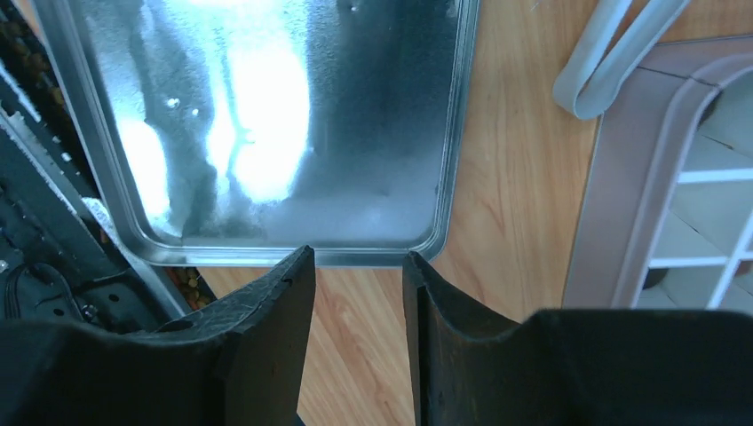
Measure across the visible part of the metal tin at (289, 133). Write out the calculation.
Actual size ≈ 19.2 cm
Edges: (79, 133), (462, 133)
Size in the image = 462 − 79 = 383 px
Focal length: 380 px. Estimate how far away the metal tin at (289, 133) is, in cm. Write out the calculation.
Distance = focal length × actual size ÷ size in the image = 380 × 19.2 ÷ 383 = 19.0 cm
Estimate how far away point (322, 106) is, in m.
0.191
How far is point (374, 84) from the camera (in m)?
0.186
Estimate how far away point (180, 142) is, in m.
0.198
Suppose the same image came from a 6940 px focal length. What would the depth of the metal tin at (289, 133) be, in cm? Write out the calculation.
Distance = focal length × actual size ÷ size in the image = 6940 × 19.2 ÷ 383 = 347.9 cm
